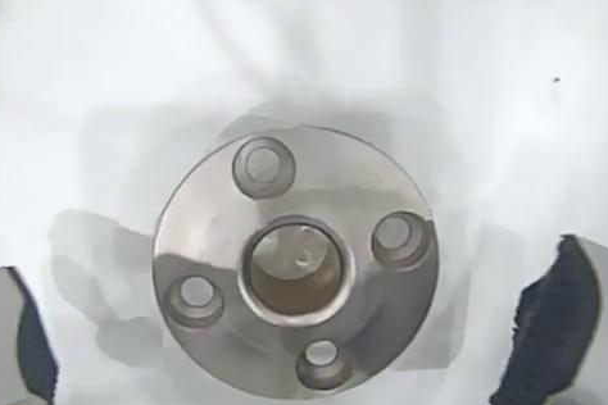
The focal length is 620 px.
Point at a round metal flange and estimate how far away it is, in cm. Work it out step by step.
Location: (296, 245)
Edge pixels: (153, 262), (438, 262)
Size in the image = 438 - 153 = 285 px
Real size: about 5.1 cm
Depth = focal length * real size / size in the image = 620 * 5.1 / 285 = 11.1 cm
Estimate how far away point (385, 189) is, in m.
0.11
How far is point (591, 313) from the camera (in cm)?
9.1
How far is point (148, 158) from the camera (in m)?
0.14
